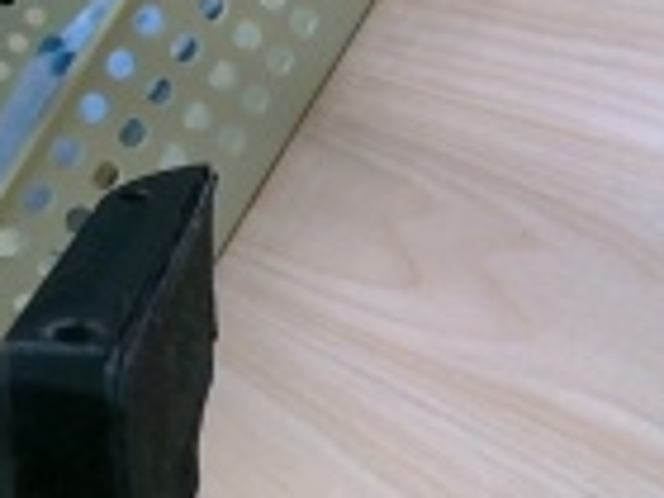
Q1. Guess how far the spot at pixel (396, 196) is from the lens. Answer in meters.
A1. 0.30 m

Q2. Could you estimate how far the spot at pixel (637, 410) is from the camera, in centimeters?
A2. 23 cm

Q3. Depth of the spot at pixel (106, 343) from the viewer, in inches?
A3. 3 in

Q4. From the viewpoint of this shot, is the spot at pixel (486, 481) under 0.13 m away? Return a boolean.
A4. False

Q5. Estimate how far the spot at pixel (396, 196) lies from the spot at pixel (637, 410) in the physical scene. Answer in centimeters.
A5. 10 cm

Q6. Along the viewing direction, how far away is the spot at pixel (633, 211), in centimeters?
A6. 25 cm

